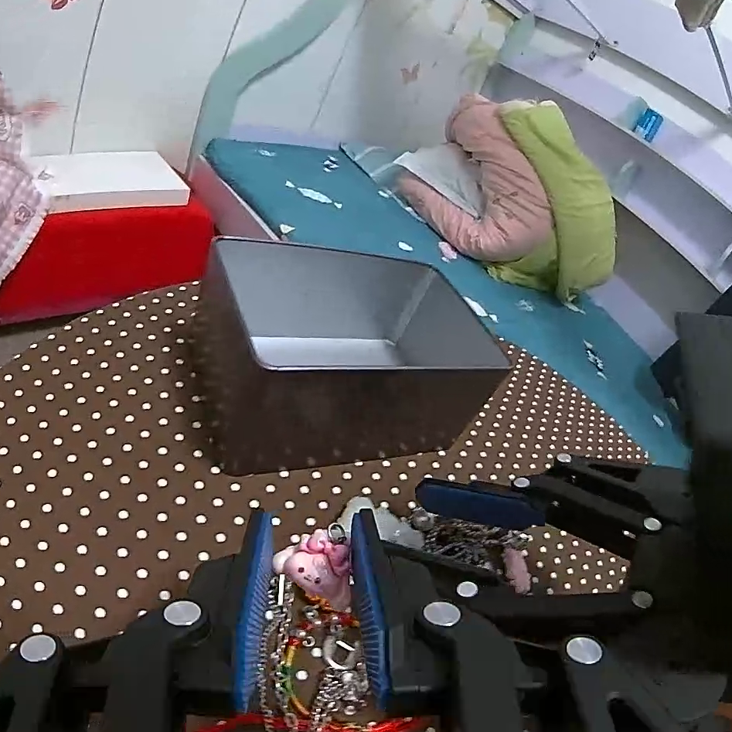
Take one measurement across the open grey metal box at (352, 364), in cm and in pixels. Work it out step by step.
Actual span ≈ 11.4 cm
Edges: (339, 250), (363, 459)
Span in pixels = √((363 − 339)² + (459 − 250)²) = 210 px
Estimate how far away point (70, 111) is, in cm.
99.5
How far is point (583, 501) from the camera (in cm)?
16.6
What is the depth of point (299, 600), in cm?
18.1
